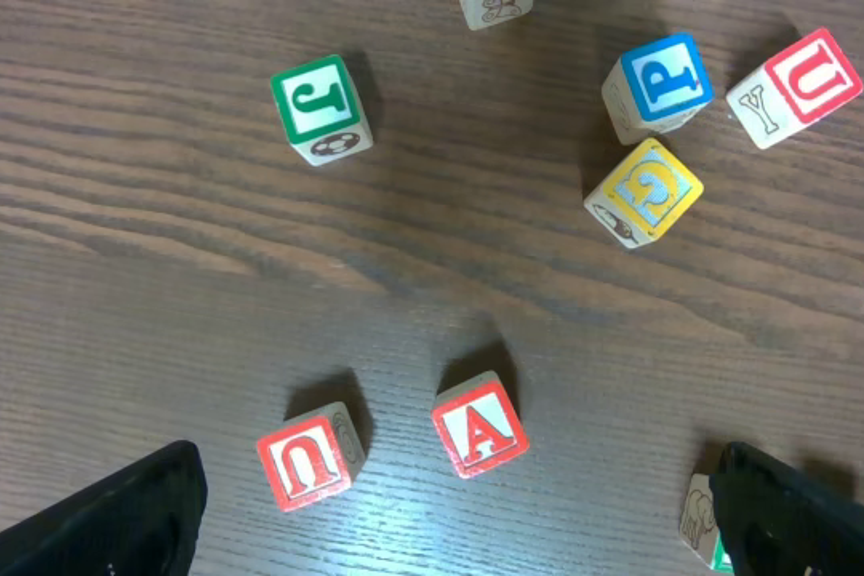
Suppose the block @ (807,80) and a cup placed at the exact middle of the image trade positions. Which way does the block @ (807,80) travel, right or left?
A: left B: right
=> A
To pan the camera from the wooden cube @ (644,197) toward the block @ (807,80), which way should it not turn, left or right?
A: left B: right
=> A
Sliding a ruler held flat across the picture from its bottom edge upward, which of the wooden cube @ (644,197) or the block @ (807,80) does the ruler reach first?
A: the wooden cube B: the block
=> A
